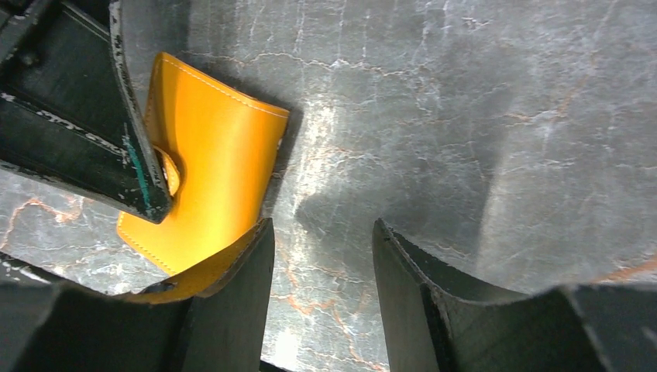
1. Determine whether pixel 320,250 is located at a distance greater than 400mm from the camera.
No
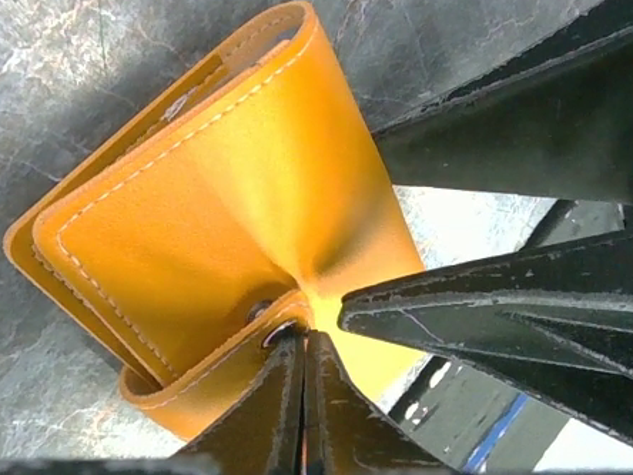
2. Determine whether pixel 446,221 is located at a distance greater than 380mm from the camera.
No
